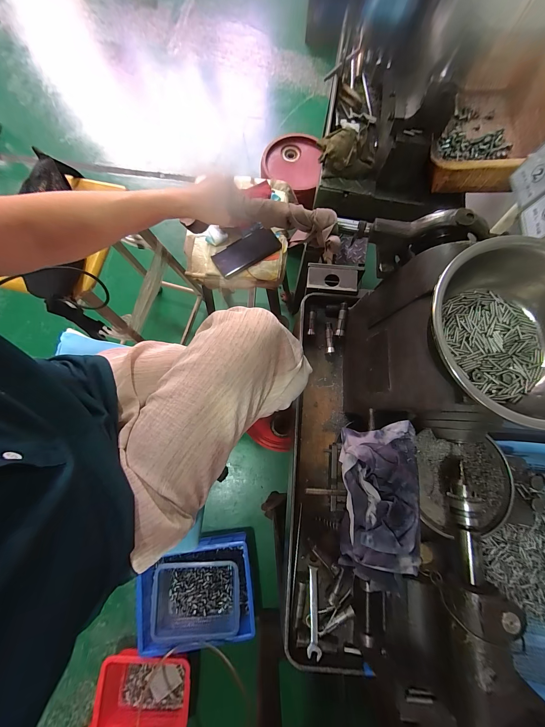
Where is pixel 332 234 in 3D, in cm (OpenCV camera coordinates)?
(8.8, -18.8, 37.5)

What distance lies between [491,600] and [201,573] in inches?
41.13

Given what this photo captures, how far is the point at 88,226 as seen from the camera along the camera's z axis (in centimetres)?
31.3

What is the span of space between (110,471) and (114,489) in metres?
0.022

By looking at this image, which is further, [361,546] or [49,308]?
[49,308]

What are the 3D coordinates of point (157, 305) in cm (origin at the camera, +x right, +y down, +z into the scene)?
(-58.9, -29.8, 132.1)

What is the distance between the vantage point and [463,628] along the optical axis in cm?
26.8

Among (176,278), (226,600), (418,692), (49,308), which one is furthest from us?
(176,278)

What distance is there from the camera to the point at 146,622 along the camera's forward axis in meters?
0.930

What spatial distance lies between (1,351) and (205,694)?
58.82 inches

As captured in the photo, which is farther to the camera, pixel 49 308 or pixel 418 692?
pixel 49 308

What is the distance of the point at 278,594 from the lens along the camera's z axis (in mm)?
985

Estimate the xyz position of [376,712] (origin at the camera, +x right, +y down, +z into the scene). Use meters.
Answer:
(0.314, 1.055, 0.780)

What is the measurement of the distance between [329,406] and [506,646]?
14.51 inches

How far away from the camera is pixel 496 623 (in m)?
0.259

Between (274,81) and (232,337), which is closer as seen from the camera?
(232,337)

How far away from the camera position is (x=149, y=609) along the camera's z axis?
3.112 feet

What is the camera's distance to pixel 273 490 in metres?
1.112

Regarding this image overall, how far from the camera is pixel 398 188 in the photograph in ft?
2.187

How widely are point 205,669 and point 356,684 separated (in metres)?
0.648

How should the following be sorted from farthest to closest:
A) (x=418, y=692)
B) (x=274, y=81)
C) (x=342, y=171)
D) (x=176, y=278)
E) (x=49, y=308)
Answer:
(x=274, y=81) → (x=176, y=278) → (x=342, y=171) → (x=49, y=308) → (x=418, y=692)

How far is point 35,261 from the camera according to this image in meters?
0.296

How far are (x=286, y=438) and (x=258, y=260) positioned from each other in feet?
1.756
